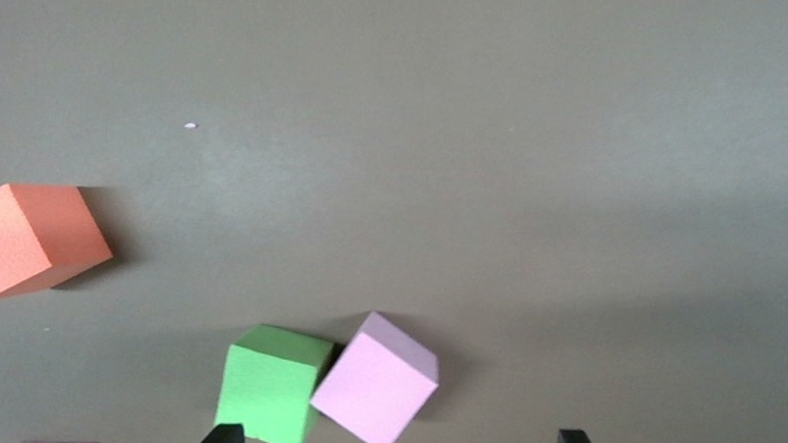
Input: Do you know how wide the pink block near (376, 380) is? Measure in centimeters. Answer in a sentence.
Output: I'd say 6.0 centimeters.
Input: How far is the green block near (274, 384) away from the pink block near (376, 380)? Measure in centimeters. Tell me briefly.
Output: Estimated: 6.9 centimeters.
